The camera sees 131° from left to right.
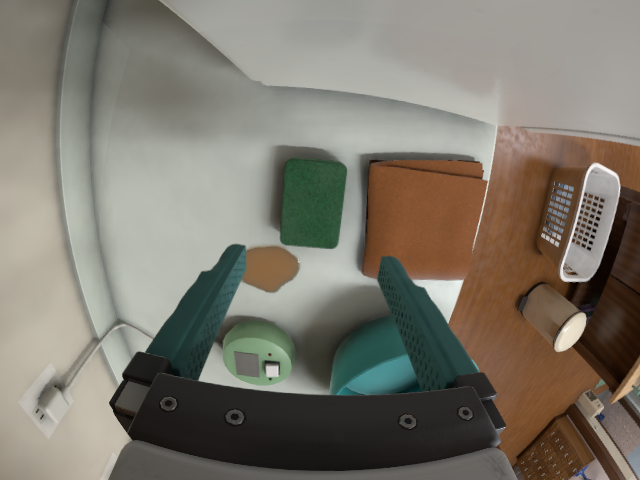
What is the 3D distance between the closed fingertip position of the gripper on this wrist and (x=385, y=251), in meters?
0.174

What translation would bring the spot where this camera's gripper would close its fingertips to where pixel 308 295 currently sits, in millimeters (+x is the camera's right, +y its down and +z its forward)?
(-11, 60, 199)

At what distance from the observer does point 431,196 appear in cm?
30.1

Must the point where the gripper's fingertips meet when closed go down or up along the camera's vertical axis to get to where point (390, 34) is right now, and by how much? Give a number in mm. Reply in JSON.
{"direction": "up", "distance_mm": 100}

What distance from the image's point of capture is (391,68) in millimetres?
144

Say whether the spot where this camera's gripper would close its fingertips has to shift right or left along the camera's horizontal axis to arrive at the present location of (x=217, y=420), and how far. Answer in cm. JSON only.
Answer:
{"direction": "left", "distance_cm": 1.7}

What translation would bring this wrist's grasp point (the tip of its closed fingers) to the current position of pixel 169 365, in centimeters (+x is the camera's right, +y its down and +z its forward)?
(-4.0, 2.3, -10.0)

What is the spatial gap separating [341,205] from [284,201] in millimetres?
60

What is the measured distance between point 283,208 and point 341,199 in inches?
2.42

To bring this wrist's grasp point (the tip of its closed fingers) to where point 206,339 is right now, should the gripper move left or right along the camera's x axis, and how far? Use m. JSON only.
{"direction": "left", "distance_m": 0.038}

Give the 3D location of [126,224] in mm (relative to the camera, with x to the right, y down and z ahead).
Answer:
(-268, -21, 324)

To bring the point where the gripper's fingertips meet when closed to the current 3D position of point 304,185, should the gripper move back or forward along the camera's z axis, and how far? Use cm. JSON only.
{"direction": "forward", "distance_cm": 11.6}

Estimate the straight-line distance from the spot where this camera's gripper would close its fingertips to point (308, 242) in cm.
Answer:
13.9

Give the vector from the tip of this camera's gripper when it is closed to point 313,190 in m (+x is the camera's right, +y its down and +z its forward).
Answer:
(-0.003, -0.065, 0.118)

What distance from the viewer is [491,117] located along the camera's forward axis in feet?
0.717

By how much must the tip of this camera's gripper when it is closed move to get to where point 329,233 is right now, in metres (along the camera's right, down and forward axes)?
(0.014, -0.021, 0.135)

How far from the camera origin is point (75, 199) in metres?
0.270

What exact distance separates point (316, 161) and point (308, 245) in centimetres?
9.1

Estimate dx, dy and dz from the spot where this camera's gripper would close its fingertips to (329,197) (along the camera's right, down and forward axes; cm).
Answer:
(1.4, -5.8, 12.1)

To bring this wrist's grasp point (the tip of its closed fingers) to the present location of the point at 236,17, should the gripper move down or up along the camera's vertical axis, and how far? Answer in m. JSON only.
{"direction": "up", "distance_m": 0.104}
